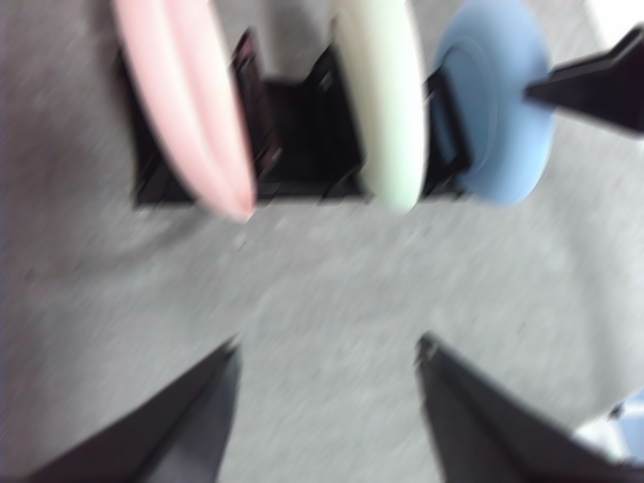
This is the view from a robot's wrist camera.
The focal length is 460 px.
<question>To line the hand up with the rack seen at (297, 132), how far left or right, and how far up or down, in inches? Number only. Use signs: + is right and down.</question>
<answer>(-1.2, -0.7)</answer>
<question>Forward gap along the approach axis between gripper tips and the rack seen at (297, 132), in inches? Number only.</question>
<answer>12.7</answer>
